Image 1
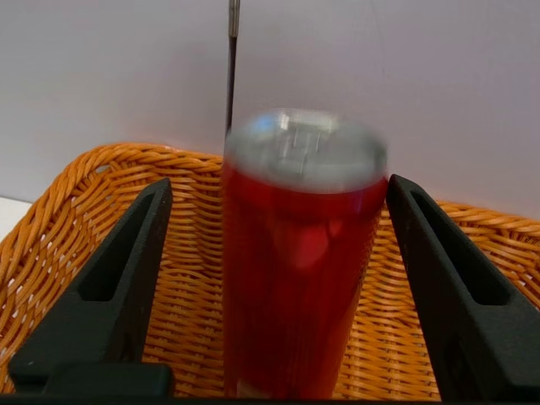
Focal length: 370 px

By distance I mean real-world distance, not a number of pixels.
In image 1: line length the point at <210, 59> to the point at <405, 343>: 8 inches.
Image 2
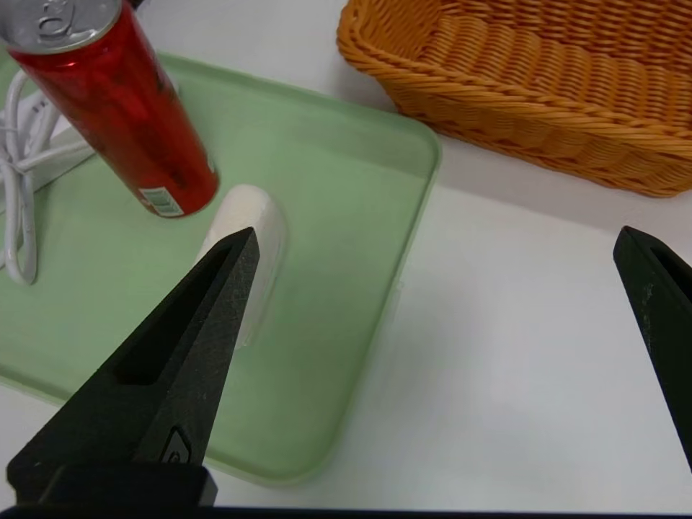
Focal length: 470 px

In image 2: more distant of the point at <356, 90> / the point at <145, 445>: The point at <356, 90>.
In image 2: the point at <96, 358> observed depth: 12 inches.
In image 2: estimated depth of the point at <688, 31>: 13 inches.
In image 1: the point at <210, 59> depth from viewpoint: 7 inches.
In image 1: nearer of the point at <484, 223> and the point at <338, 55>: The point at <338, 55>.
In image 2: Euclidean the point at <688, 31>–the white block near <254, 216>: 14 inches.
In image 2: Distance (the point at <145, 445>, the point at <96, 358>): 11 inches.
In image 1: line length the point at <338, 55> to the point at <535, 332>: 6 inches.
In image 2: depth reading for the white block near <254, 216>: 11 inches.
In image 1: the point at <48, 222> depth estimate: 7 inches.
